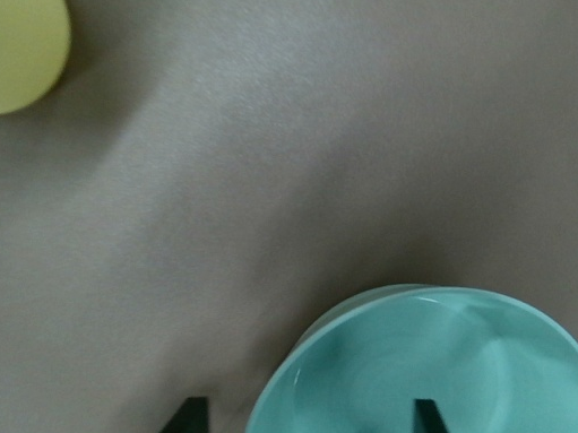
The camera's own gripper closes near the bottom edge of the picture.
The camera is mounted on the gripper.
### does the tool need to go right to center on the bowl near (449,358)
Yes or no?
yes

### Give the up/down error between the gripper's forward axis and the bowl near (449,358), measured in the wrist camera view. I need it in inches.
0.7 up

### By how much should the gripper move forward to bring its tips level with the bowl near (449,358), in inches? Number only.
0.6

